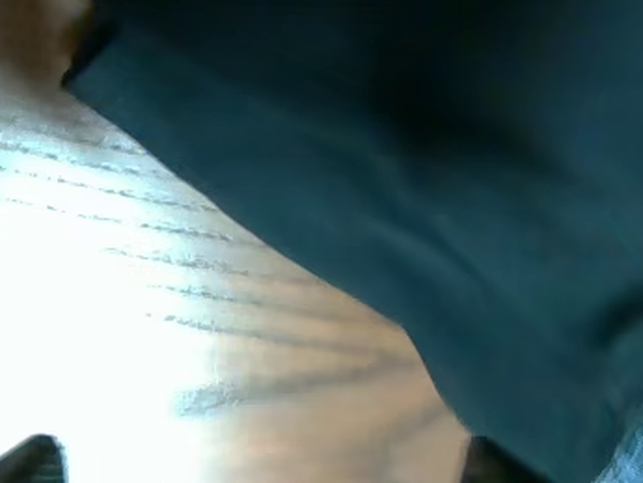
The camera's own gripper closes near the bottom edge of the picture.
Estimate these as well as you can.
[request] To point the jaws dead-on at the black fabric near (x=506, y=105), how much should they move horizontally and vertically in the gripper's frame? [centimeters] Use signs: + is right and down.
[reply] 6.4, -3.9
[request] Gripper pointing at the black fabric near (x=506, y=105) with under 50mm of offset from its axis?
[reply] no
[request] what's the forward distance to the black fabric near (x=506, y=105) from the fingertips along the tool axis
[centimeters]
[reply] 8.1
